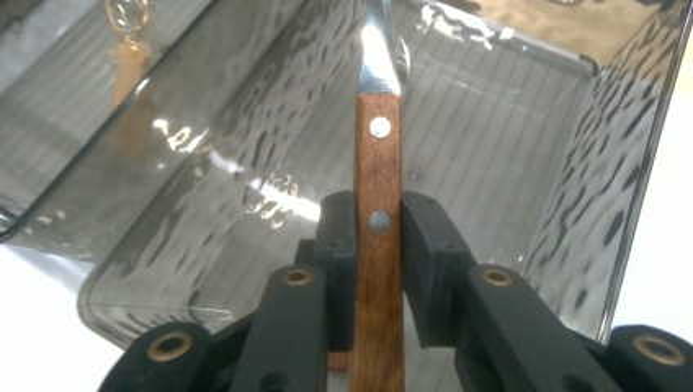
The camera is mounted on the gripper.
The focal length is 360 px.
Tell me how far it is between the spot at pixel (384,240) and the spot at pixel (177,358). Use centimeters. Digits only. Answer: 4.9
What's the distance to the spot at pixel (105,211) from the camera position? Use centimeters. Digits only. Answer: 15.5
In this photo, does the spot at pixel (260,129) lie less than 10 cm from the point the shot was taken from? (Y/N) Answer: N
